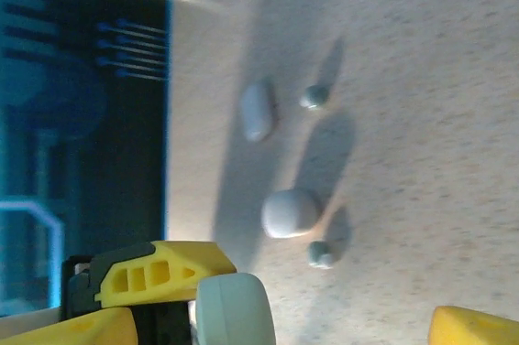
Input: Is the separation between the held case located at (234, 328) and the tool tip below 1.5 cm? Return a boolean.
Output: False
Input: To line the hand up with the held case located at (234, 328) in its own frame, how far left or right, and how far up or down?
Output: 1.6 cm to the left, 2.2 cm down
